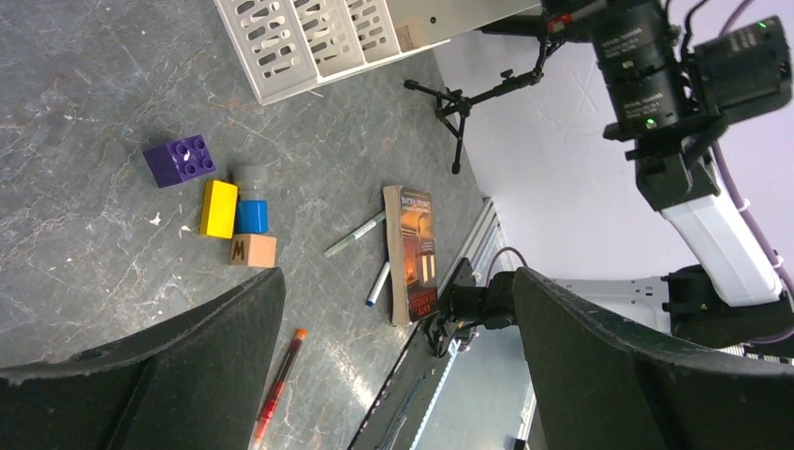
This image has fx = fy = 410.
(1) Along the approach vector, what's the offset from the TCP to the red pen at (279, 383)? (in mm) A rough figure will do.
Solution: Roughly 58 mm ahead of the tips.
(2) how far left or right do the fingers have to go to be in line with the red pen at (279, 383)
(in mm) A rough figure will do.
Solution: Roughly 124 mm left for the red pen at (279, 383).
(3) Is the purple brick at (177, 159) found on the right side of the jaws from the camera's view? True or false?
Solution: False
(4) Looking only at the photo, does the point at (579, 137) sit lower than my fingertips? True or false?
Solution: False.
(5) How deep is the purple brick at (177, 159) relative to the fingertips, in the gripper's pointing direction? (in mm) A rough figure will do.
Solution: 157 mm.
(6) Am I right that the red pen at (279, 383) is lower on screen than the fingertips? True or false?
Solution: True.
